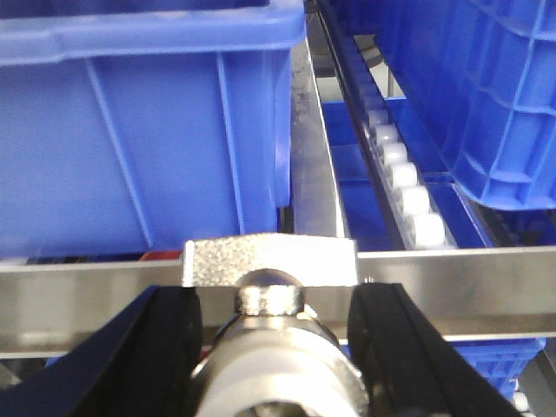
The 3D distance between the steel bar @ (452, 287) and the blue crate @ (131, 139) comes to 23.7 centimeters.
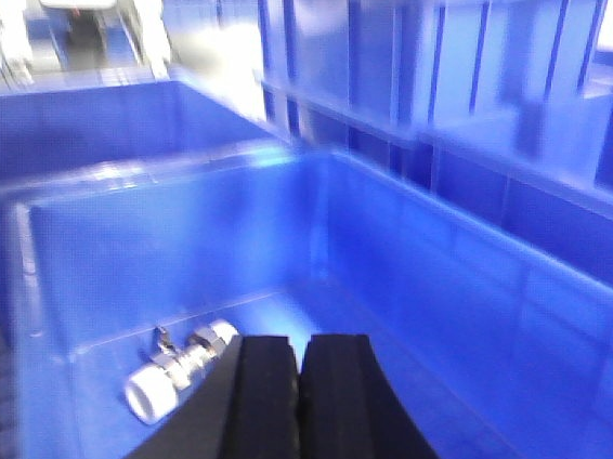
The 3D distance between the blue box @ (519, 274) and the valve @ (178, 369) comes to 28.2 centimeters.
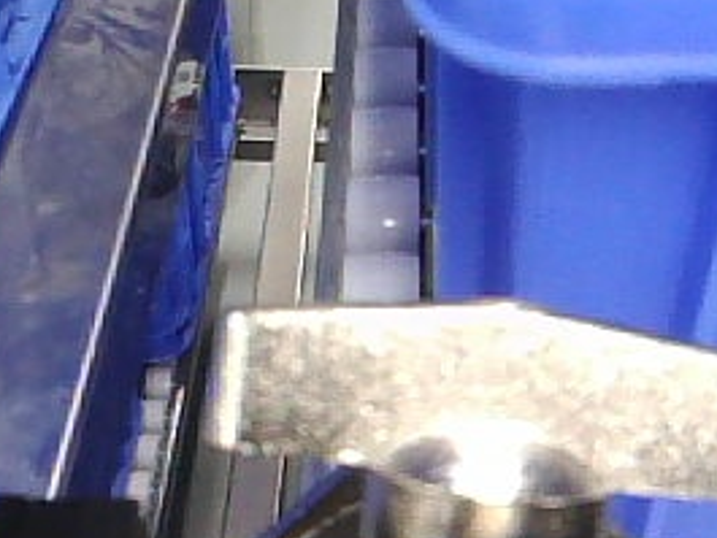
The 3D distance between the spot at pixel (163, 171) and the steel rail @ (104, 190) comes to 2.3 centimeters.
